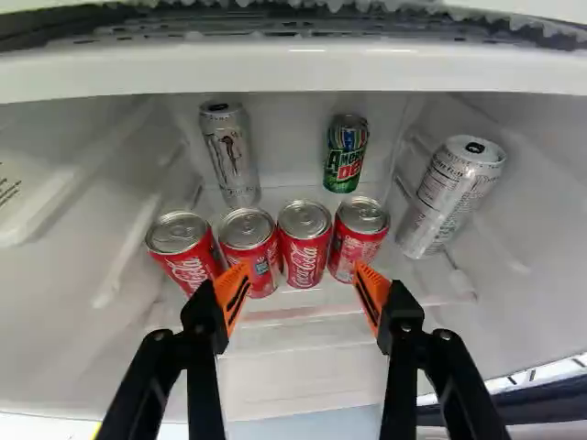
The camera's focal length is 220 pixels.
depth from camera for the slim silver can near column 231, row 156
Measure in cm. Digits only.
29.9
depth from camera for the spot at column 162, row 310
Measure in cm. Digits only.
25.6
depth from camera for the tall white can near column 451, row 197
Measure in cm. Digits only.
22.8
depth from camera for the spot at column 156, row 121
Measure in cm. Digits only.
27.8
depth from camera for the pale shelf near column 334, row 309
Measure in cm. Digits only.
26.6
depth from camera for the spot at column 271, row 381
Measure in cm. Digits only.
52.7
